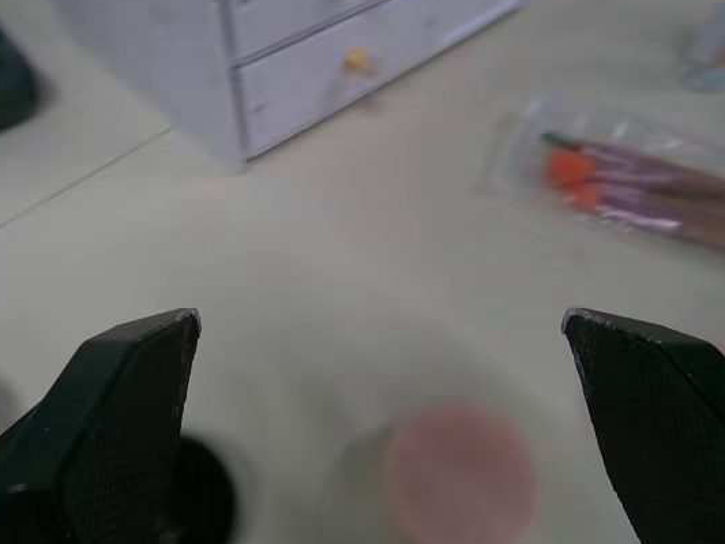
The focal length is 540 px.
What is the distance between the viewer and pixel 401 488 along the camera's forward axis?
0.186 m

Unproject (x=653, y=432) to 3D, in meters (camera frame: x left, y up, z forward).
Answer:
(-0.040, -0.022, 0.076)

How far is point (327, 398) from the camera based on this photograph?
0.714ft

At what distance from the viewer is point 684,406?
0.069 meters

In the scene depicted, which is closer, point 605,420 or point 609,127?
point 605,420

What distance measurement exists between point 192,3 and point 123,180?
11.5 cm

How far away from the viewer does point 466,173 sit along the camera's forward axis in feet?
1.016

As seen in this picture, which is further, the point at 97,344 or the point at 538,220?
the point at 538,220

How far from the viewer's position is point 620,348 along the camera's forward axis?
0.084 metres

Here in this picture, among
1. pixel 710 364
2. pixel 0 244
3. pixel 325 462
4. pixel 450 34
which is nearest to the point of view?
pixel 710 364

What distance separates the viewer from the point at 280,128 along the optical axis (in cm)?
29.2

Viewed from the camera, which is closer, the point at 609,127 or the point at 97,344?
the point at 97,344

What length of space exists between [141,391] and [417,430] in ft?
0.490

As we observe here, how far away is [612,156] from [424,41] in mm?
135

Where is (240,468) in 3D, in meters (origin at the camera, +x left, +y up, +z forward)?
(0.046, -0.074, 0.199)

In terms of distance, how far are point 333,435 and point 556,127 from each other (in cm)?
24.1

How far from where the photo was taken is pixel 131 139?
1.058 ft

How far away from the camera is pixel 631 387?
0.081m

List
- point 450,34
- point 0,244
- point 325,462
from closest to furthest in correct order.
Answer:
point 325,462, point 0,244, point 450,34

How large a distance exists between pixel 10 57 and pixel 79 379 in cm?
33.2

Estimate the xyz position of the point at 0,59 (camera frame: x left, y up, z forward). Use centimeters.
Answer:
(21.4, 12.6, 30.7)

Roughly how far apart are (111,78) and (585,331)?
0.357 metres

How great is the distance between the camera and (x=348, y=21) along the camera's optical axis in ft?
0.934
